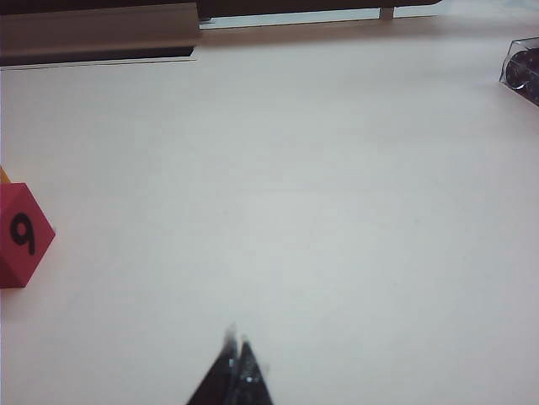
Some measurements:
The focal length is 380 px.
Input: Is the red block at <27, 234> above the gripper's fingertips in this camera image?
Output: Yes.
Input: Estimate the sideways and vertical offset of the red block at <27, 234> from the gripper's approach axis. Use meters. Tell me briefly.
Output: Go 0.165 meters to the left and 0.077 meters down.
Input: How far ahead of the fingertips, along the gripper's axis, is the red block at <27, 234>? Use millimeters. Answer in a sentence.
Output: Counting only the direction the gripper points, the red block at <27, 234> is ahead of the jaw tips by 150 millimeters.
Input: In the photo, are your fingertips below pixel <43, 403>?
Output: No.
